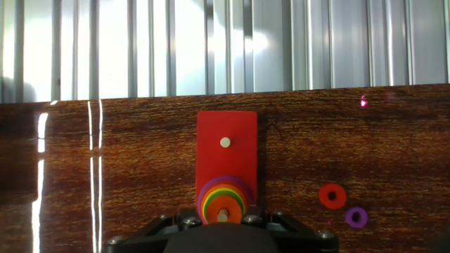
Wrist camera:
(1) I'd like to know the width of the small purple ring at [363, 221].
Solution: Roughly 20 mm.
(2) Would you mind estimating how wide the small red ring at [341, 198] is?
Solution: My estimate is 25 mm.
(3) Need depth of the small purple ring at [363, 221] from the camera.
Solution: Maybe 305 mm.
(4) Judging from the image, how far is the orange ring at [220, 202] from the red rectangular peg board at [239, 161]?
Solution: Around 55 mm, point to point.
